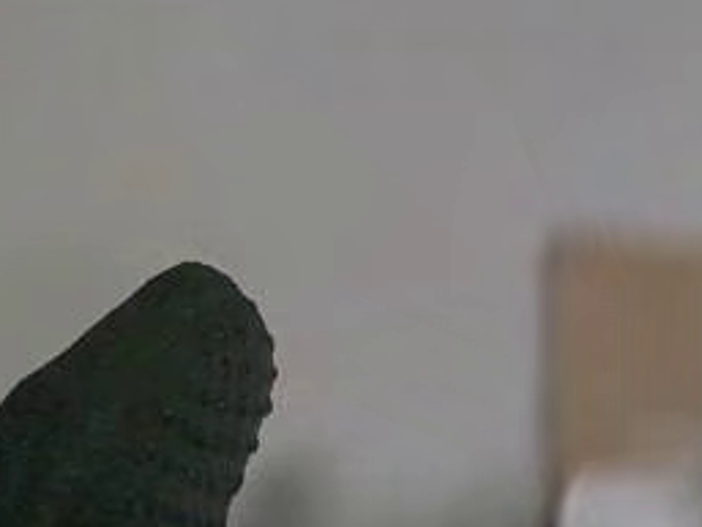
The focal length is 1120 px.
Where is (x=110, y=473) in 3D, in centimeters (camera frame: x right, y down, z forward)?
(-1.5, 1.3, 7.3)

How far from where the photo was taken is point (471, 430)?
199 mm

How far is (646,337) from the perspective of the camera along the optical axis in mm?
216

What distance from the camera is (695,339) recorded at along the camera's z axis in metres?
0.217

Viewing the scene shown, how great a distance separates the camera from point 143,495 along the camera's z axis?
76 mm

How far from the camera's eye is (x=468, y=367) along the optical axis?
20.9cm

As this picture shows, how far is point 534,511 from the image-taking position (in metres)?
0.190

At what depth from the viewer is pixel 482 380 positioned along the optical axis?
20.7cm

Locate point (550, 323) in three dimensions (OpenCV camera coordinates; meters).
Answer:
(0.039, 0.012, 0.217)

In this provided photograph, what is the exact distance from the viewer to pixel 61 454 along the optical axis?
72 millimetres

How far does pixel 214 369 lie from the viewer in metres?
0.093

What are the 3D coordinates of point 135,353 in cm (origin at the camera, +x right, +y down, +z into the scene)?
(-1.6, 0.7, 8.5)
